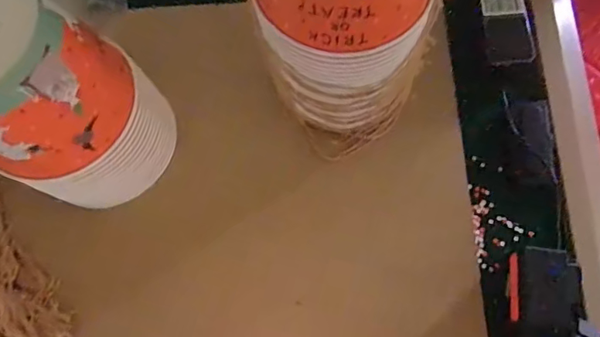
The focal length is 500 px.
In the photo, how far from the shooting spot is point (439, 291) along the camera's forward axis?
21.32 inches

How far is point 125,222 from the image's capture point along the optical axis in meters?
0.609

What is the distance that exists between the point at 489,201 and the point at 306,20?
12.24 inches

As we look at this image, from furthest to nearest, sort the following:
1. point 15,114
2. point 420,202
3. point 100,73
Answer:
point 420,202, point 100,73, point 15,114

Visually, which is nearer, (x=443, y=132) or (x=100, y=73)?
(x=100, y=73)

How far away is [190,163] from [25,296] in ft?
0.708

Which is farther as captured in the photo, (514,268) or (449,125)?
(449,125)

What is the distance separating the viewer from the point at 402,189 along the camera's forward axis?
23.12 inches

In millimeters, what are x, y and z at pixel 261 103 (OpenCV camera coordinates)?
(-45, -77, 607)

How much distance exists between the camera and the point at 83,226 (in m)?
0.602

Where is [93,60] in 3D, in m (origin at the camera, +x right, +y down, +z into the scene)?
(-0.173, -0.091, 0.441)

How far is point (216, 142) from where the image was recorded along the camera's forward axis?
2.024 ft

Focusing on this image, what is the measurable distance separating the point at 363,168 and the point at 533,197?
0.197m

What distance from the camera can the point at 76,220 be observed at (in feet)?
1.973

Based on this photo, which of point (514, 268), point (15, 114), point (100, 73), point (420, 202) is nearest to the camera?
point (15, 114)

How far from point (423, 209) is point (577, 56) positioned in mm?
285

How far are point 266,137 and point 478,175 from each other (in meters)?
0.255

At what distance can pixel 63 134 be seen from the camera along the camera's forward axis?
443mm

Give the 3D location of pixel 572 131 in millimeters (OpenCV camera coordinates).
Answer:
(326, -45, 577)

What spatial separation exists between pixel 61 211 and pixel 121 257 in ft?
0.278

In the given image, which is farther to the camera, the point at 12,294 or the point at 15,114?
the point at 12,294

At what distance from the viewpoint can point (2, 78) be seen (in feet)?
1.238

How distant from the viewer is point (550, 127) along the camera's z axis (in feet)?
1.873
